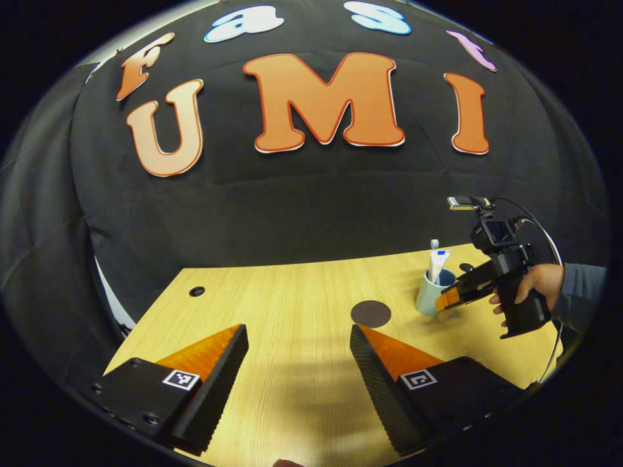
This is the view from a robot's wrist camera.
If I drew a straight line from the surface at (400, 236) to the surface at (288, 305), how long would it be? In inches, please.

17.0 inches

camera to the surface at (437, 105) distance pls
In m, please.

0.395 metres

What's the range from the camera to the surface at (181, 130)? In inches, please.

16.2 inches

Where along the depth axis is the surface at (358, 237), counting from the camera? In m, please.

0.643 metres

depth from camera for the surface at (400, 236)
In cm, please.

64.8 centimetres

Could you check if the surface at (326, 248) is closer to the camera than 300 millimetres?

No

